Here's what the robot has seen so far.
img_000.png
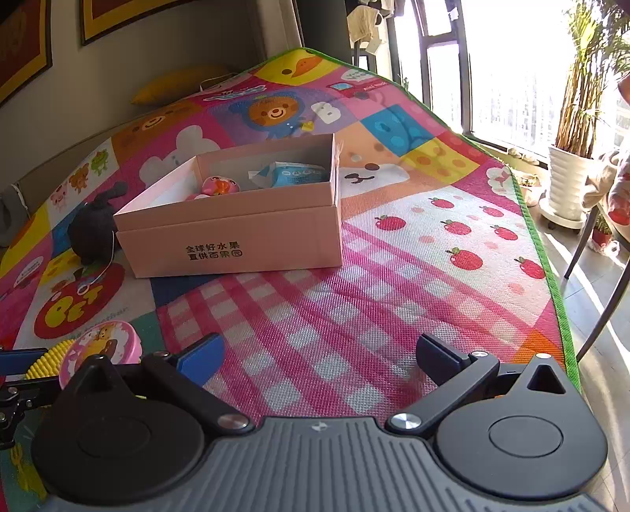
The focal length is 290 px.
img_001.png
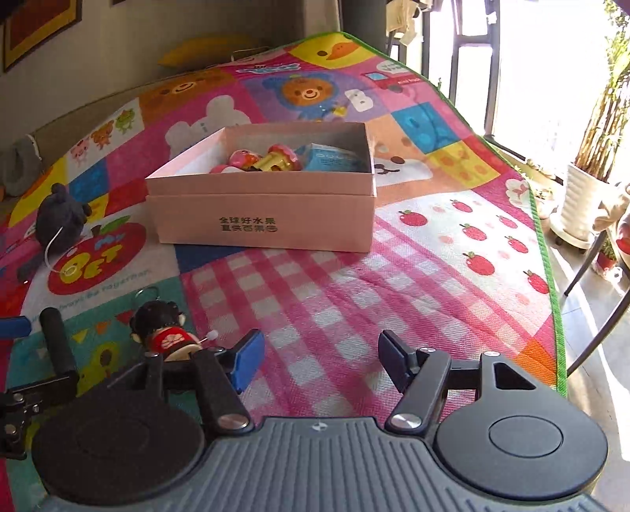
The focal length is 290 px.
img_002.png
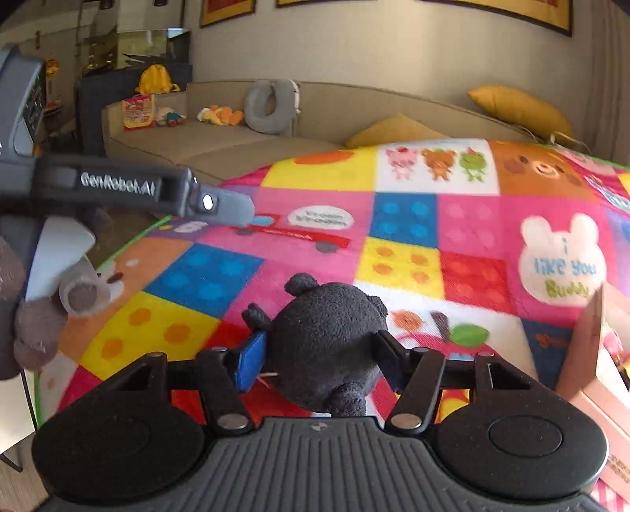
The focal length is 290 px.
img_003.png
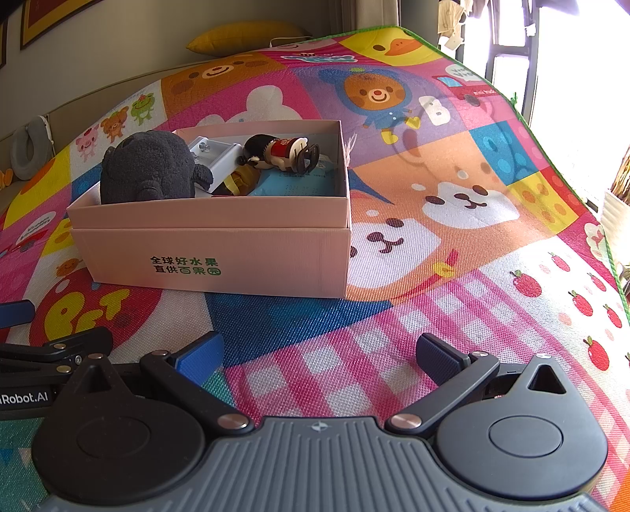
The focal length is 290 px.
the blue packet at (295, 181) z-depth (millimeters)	219
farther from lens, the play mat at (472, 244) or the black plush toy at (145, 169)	play mat
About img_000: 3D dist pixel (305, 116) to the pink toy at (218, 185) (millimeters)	212
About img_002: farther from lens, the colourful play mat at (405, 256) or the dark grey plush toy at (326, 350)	colourful play mat
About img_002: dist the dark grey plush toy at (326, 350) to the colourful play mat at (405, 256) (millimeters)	247
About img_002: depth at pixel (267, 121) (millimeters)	1261
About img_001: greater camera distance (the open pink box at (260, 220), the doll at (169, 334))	open pink box
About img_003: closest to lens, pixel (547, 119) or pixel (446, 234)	pixel (446, 234)
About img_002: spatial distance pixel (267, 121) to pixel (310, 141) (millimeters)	249
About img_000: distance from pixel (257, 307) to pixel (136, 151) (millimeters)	437
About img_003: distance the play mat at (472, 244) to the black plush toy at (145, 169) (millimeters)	255
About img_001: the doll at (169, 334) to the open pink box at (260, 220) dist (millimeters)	119
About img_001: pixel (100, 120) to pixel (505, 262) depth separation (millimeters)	632
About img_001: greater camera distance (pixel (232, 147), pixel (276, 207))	pixel (232, 147)
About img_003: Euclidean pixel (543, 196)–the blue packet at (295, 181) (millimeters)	359
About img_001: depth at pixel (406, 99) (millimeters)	453
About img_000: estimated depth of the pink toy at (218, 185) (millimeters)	332
